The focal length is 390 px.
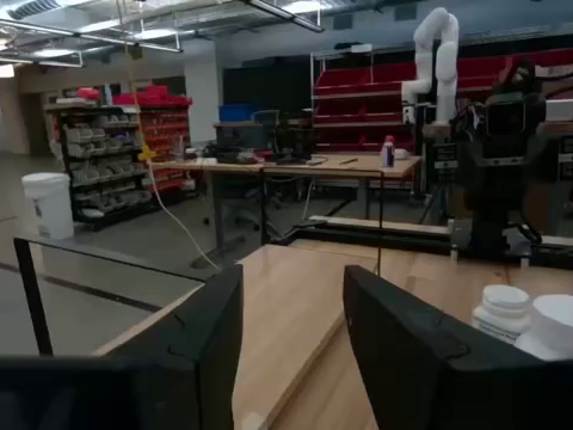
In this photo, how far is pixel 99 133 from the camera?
4.208m

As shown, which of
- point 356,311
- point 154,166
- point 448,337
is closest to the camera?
point 448,337

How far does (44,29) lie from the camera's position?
4.679 metres

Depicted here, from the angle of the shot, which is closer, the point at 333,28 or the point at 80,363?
the point at 80,363

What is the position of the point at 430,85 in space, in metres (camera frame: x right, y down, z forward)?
(0.912, -0.825, 2.513)

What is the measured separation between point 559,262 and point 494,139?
29.8cm

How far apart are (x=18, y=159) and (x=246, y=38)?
3772 millimetres

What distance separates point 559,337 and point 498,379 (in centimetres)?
26.1

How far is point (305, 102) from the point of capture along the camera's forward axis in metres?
4.912

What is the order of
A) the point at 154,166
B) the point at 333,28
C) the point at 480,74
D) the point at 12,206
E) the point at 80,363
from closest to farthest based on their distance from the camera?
1. the point at 80,363
2. the point at 154,166
3. the point at 480,74
4. the point at 12,206
5. the point at 333,28

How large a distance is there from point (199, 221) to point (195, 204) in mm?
746

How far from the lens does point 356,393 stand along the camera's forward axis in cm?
37.8

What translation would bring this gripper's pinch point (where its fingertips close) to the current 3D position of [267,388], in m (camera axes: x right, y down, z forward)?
(-0.020, 0.124, 0.209)

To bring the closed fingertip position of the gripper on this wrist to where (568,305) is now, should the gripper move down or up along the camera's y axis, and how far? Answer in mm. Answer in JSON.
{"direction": "down", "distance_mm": 44}

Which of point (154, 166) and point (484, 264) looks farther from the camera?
point (154, 166)

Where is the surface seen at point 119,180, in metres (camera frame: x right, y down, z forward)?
(-1.962, -0.400, 4.433)

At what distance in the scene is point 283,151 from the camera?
324.4 centimetres

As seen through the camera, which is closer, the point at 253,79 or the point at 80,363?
the point at 80,363

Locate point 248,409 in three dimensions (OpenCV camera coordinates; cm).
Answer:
(-2.9, 15.0, 29.6)

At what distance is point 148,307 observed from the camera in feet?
7.606

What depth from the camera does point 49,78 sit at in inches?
207.86

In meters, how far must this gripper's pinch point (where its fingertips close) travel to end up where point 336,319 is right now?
0.338

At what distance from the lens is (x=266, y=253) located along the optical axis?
2.075ft

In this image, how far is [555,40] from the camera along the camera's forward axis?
4111 mm

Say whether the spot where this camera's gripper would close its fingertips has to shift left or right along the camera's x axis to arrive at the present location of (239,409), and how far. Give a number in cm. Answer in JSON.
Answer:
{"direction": "left", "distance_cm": 4.1}

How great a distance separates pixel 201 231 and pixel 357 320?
3757 mm

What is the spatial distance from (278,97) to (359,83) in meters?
1.227
